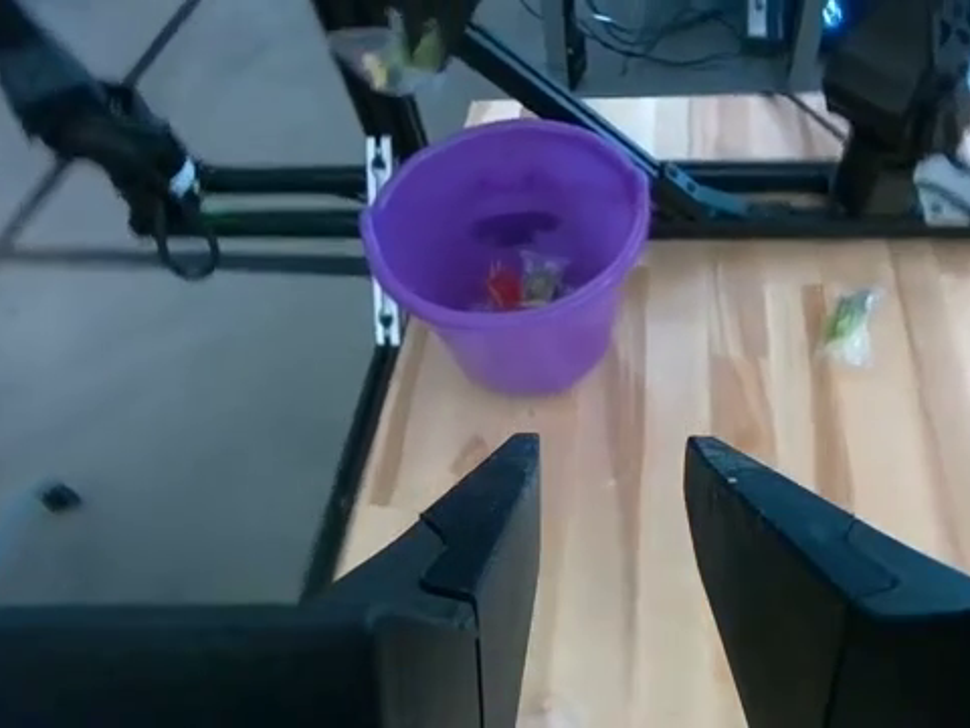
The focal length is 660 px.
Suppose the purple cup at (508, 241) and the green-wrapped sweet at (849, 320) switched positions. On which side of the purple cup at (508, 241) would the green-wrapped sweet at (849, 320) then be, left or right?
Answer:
Left.
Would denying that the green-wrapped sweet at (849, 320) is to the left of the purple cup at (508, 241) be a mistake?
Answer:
No.
